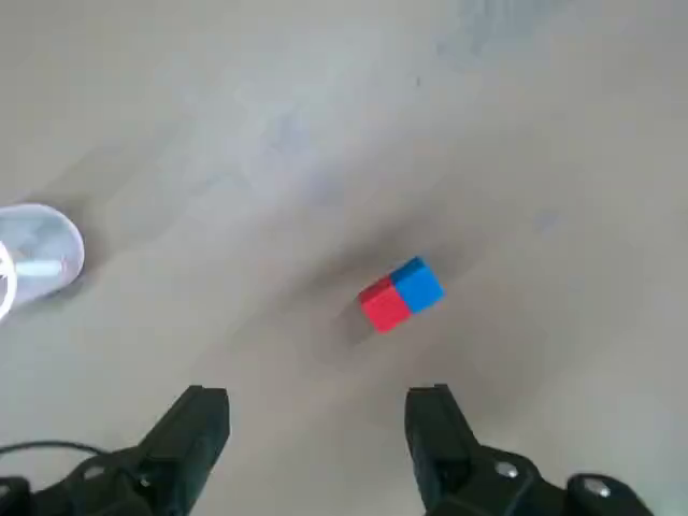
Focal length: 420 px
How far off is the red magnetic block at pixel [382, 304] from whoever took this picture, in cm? 37.4cm or so.
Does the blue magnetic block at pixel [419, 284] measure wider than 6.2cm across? nope
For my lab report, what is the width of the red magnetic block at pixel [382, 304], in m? Maybe 0.034m.
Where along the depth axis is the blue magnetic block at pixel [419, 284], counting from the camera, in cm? That's 37.5cm.
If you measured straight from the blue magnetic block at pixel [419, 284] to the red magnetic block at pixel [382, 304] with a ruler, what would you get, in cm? Around 3.9cm.
